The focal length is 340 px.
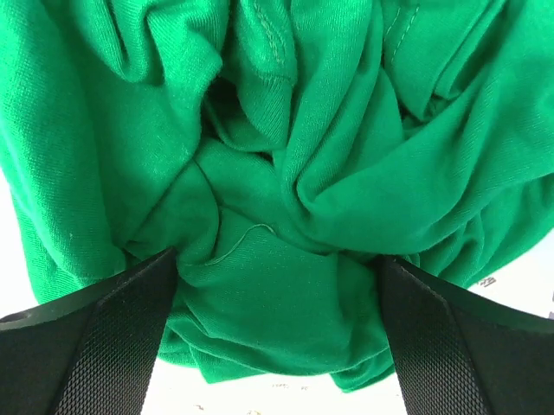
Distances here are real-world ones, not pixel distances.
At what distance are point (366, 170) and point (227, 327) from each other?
0.077 metres

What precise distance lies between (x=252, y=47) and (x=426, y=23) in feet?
0.148

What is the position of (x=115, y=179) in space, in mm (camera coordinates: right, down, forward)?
(-56, -11, 118)

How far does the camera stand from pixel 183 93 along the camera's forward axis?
0.101m

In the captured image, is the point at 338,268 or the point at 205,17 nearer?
the point at 205,17

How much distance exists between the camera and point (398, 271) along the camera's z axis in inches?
4.62

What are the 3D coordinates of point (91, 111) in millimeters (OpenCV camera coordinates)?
(-60, -32, 108)

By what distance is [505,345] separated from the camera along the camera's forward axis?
6.1 cm

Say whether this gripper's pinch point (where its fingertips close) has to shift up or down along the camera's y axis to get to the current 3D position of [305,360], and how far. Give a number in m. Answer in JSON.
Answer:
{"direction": "down", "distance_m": 0.039}

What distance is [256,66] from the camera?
0.303 ft

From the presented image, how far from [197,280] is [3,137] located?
0.243ft

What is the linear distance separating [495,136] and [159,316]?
121mm

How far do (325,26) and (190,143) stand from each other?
55mm

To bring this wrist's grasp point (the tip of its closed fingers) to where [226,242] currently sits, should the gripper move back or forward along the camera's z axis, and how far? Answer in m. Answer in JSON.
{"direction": "back", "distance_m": 0.024}

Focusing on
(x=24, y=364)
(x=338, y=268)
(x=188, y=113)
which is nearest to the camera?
(x=24, y=364)

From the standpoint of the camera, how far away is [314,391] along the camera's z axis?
7.27 inches

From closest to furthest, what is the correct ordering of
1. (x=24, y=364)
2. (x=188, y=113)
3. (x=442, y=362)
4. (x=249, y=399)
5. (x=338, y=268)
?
(x=24, y=364), (x=442, y=362), (x=188, y=113), (x=338, y=268), (x=249, y=399)

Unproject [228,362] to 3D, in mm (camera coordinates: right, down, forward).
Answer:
(-22, 68, 153)

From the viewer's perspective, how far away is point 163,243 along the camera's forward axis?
0.413 ft

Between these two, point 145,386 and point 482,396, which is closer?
point 482,396

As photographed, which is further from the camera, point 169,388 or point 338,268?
point 169,388

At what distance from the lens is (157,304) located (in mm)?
123

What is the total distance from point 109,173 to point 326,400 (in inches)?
6.31

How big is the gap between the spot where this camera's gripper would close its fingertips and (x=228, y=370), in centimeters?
5.8

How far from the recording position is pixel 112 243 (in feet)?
0.394

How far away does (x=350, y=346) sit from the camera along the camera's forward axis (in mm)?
134

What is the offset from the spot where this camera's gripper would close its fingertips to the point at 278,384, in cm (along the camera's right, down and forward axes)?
(0.2, 7.6, 3.7)
